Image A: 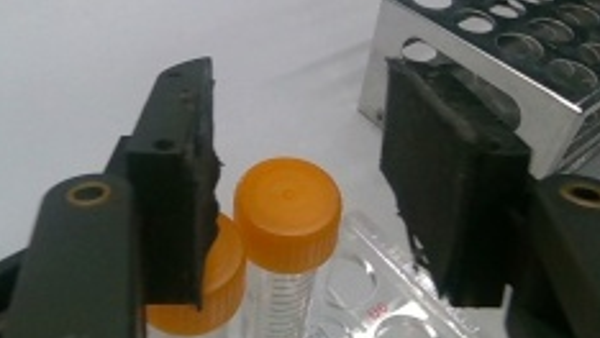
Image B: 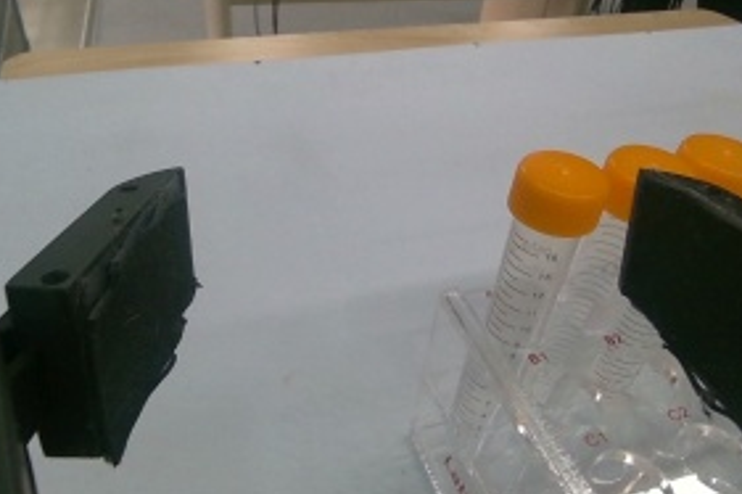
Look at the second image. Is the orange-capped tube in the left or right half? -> Right
